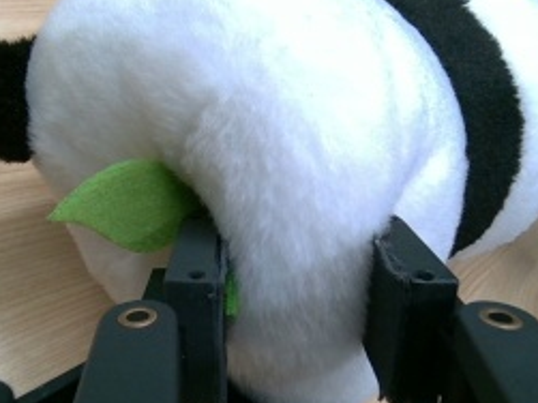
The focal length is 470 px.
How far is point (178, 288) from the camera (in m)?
0.075
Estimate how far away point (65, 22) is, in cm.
9.8
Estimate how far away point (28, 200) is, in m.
0.175
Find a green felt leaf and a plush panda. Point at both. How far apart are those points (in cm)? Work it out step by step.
Green felt leaf: at (133, 202), depth ≈ 9.8 cm
Plush panda: at (344, 103), depth ≈ 9.6 cm
Offset across the image ≈ 4.8 cm
Depth offset = 9.8 - 9.6 = 0.2 cm
Total distance = √(offset across the image² + depth offset²) = √(4.8² + 0.2²) = 4.8 cm
